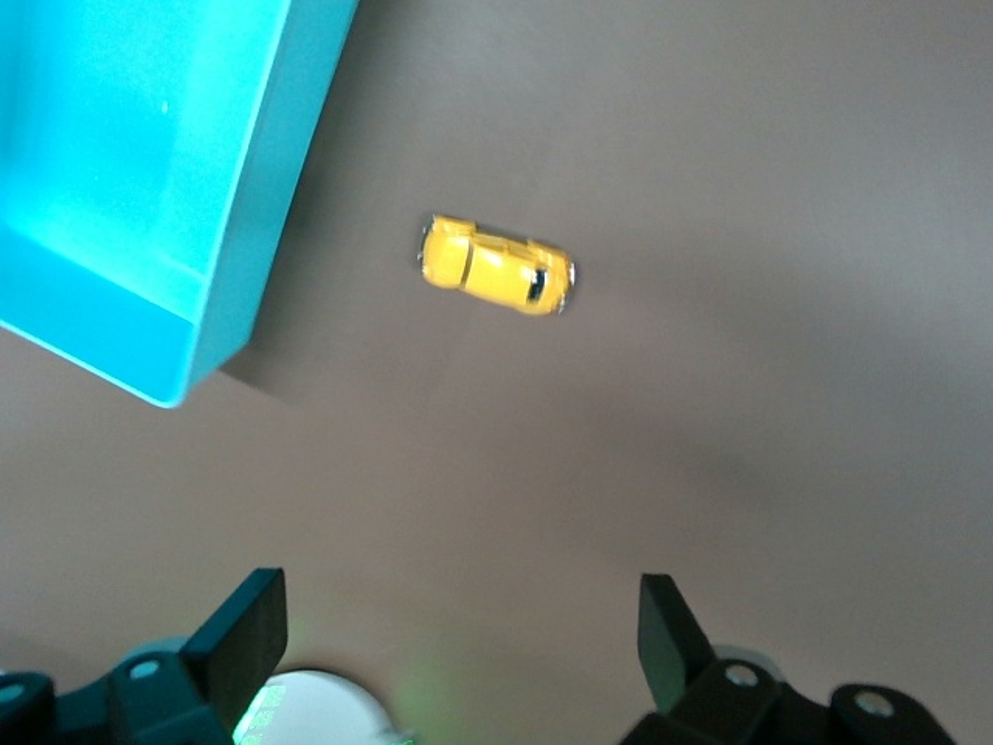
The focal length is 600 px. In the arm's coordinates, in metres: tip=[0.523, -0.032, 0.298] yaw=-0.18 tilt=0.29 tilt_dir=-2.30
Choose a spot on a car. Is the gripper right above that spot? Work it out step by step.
Car: at (498, 267)
Going straight down, the gripper lands at: (548, 327)
Error right in the image ≈ -0.031 m
Error up in the image ≈ 0.050 m
Image right, in the arm's axes = (cos(yaw), sin(yaw)) = (cos(-0.18), sin(-0.18)) = (0.984, -0.179)
Image up, in the arm's axes = (-sin(yaw), cos(yaw)) = (0.179, 0.984)
Move = error right * image right + error up * image up = -0.031 * (0.984, -0.179) + 0.050 * (0.179, 0.984) = (-0.022, 0.055) m
New position = tip + move = (0.523, -0.032) + (-0.022, 0.055) = (0.501, 0.023) m
Distance to move = sqrt((-0.022)^2 + 0.055^2) = 0.059 m
Lined up (within 0.02 m)? 0.059 >= 0.02, so no
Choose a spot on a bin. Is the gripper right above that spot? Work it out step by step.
Bin: at (231, 294)
Going straight down, the gripper lands at: (548, 327)
Error right in the image ≈ -0.216 m
Error up in the image ≈ 0.036 m
Image right, in the arm's axes = (cos(yaw), sin(yaw)) = (cos(-0.18), sin(-0.18)) = (0.984, -0.179)
Image up, in the arm's axes = (-sin(yaw), cos(yaw)) = (0.179, 0.984)
Move = error right * image right + error up * image up = -0.216 * (0.984, -0.179) + 0.036 * (0.179, 0.984) = (-0.206, 0.074) m
New position = tip + move = (0.523, -0.032) + (-0.206, 0.074) = (0.317, 0.042) m
Distance to move = sqrt((-0.206)^2 + 0.074^2) = 0.219 m
Lined up (within 0.02 m)? 0.219 >= 0.02, so no
